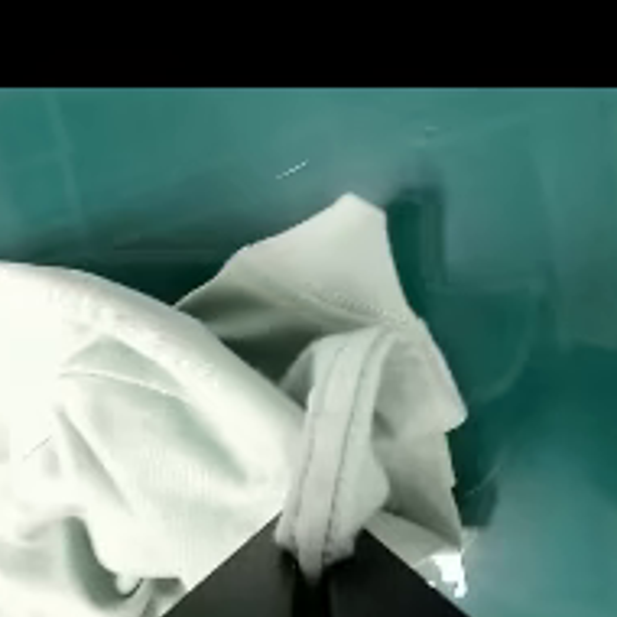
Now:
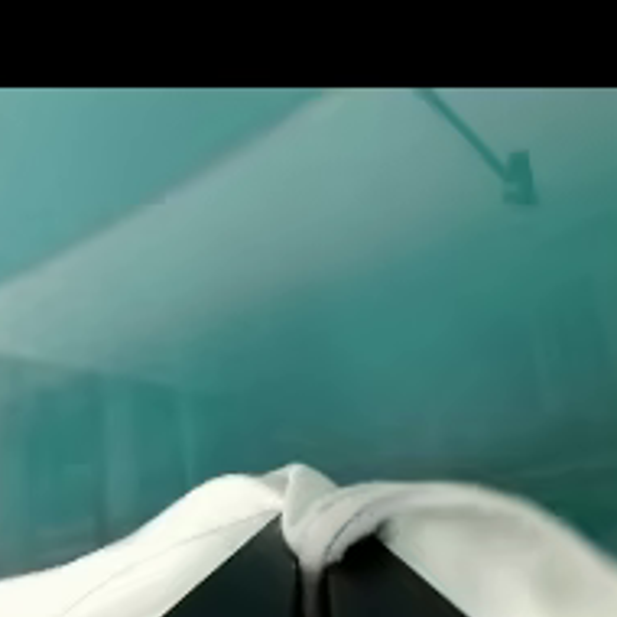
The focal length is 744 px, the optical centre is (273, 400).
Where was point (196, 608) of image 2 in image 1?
on the gripper
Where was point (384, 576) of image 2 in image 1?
on the gripper
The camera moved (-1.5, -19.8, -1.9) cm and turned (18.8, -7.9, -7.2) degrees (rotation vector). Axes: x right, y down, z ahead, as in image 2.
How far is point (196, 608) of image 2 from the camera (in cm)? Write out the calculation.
Same point in image 1: it moves with the camera, so can't triangulate
Depth ≈ 13.3 cm
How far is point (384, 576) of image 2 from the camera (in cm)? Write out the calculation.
Same point in image 1: it moves with the camera, so can't triangulate
Depth ≈ 14.6 cm
